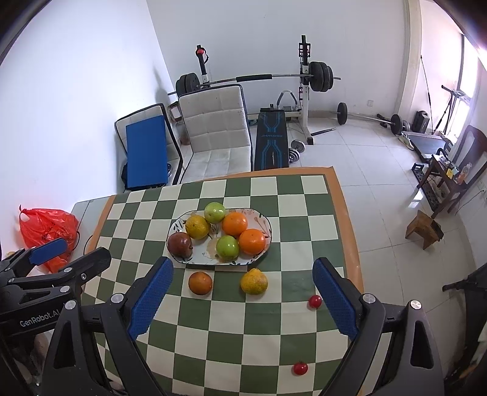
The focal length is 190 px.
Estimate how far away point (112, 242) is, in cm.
53.5
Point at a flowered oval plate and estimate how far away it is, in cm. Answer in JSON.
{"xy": [264, 220], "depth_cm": 47.6}
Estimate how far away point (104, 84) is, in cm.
81.5
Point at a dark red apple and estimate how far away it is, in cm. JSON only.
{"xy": [180, 243], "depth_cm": 42.5}
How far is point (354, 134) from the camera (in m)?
1.841
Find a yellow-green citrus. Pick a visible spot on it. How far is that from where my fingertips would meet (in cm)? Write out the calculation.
Where the fingertips would meet: at (243, 258), depth ≈ 12.9 cm
Yellow-green citrus: at (254, 281), depth ≈ 36.3 cm
Forward = object depth - fingertip depth = 36.3 - 12.9 = 23.4 cm
Right of the fingertips ≈ 2.5 cm
Down from the fingertips ≈ 11.5 cm
Total distance = √(forward² + right² + down²) = √(23.4² + 2.5² + 11.5²) = 26.2 cm
